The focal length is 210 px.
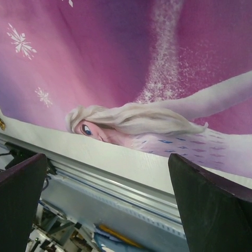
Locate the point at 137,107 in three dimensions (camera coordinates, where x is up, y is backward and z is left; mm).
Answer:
(20, -226, -12)

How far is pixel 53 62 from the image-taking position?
0.237 meters

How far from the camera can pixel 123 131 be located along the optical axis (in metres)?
0.266

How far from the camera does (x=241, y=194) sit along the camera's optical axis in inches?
3.15

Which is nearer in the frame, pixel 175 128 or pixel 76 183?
pixel 175 128

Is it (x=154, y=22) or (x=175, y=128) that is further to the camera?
(x=175, y=128)

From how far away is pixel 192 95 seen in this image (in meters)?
0.183

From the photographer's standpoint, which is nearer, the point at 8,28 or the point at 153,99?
the point at 153,99

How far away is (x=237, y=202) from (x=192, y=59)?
0.119m

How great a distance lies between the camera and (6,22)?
22.4 centimetres

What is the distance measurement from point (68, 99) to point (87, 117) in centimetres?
3.6

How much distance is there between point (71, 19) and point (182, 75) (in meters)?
0.110

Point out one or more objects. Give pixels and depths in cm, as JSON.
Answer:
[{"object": "placemat", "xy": [118, 57], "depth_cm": 19.0}]

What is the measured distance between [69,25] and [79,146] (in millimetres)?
228

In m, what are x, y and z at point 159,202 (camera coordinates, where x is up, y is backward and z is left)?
(-0.138, -0.373, -0.061)

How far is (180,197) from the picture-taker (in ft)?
0.415

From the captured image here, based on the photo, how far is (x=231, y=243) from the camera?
7.6 cm

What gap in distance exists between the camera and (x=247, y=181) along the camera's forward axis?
0.223 meters
